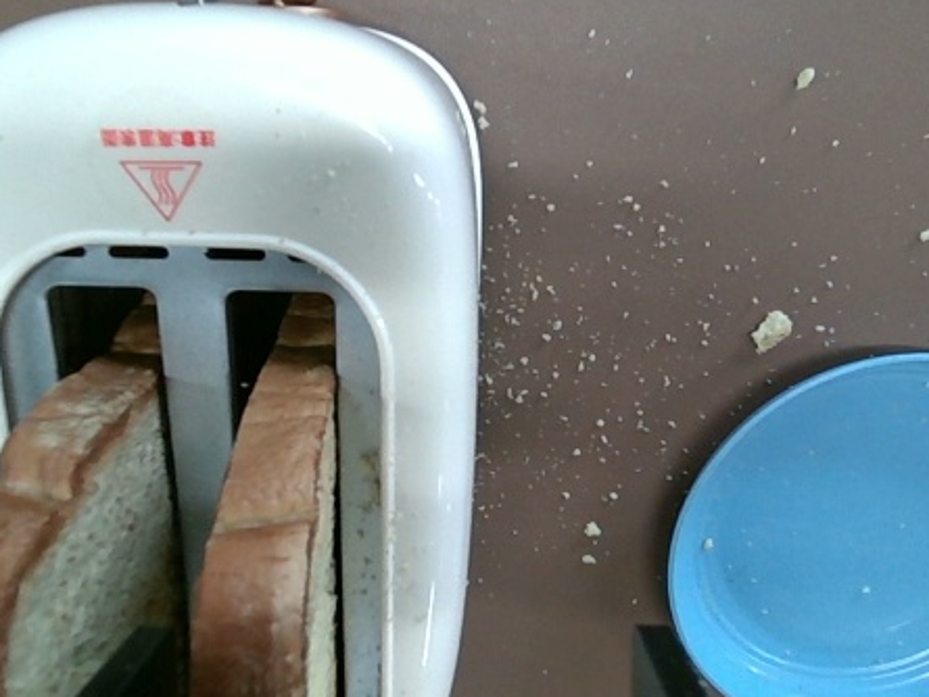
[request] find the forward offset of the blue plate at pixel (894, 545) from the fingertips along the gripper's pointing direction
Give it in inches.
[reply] 8.4 in
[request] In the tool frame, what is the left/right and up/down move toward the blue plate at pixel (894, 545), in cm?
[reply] 21.7 cm to the right; 5.4 cm down
